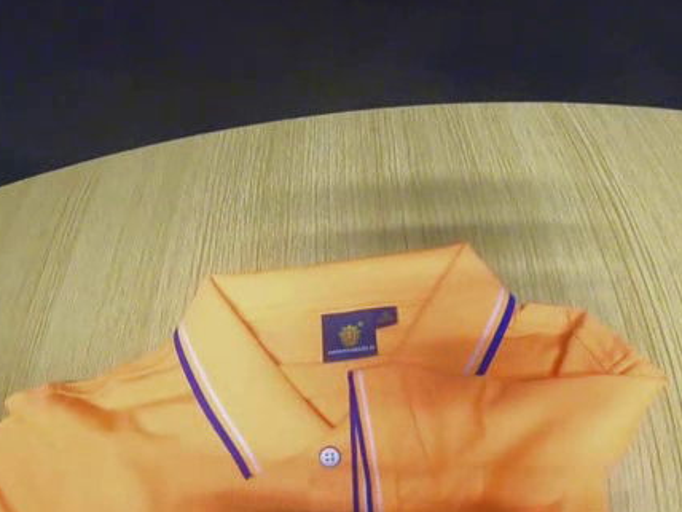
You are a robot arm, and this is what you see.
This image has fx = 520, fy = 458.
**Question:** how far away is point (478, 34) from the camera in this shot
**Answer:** 30.7cm

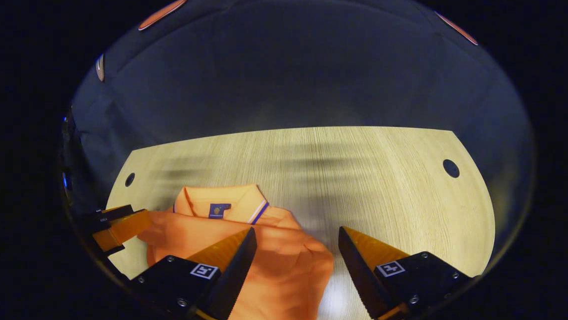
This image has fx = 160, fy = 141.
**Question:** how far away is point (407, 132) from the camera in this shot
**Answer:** 30.3cm

